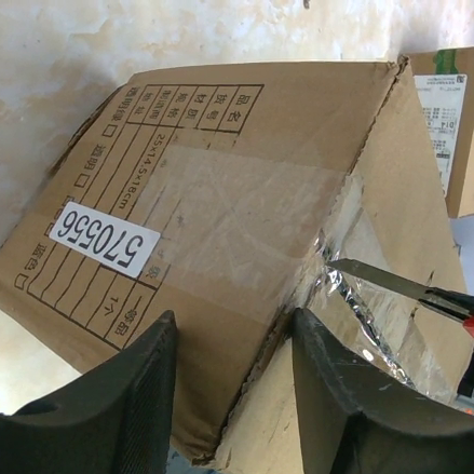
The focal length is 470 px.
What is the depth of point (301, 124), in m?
0.15
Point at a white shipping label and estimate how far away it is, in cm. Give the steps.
Location: (110, 240)
Opposite edges: (94, 258), (113, 216)
Size in pixels = √((113 - 94)² + (258 - 216)²) = 46 px
Actual size ≈ 1.9 cm
Depth = focal length × actual size / size in pixels = 470 × 1.9 / 46 = 19.4 cm
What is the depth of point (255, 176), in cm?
15.6
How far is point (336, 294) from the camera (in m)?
0.15
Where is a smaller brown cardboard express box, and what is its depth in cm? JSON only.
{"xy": [463, 76], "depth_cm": 48.4}
